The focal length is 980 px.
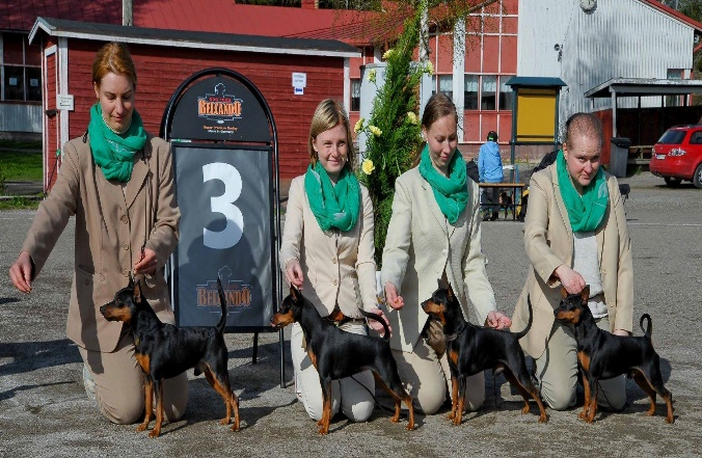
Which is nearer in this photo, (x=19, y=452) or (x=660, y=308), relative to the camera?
(x=19, y=452)

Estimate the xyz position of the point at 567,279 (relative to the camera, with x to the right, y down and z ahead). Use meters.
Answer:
(1.24, 0.29, 5.61)

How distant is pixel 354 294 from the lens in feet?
19.7

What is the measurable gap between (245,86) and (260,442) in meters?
2.92

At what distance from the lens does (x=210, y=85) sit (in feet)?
22.9

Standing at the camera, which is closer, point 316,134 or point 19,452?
point 19,452

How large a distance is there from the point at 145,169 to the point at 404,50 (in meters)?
3.11

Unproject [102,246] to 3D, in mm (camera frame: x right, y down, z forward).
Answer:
(-1406, 100, 5547)

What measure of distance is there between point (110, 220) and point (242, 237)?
4.72ft

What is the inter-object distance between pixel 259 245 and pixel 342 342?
5.72 feet

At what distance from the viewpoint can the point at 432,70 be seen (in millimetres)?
8156

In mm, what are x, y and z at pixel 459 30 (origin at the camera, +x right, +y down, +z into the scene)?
(3867, -7067, 34969)

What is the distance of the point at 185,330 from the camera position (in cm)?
535

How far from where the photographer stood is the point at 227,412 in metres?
5.46

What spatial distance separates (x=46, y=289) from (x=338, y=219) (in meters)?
5.39

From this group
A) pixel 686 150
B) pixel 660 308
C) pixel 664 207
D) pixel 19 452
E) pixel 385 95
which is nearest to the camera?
pixel 19 452

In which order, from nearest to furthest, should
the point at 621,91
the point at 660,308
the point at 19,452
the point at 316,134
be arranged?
the point at 19,452 < the point at 316,134 < the point at 660,308 < the point at 621,91

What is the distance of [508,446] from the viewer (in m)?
5.23

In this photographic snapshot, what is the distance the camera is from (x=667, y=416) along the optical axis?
5.75 m

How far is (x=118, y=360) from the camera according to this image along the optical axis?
5.56 meters

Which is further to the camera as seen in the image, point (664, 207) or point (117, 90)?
point (664, 207)

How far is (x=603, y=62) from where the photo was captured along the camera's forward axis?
132 ft

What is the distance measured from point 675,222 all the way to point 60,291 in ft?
44.4
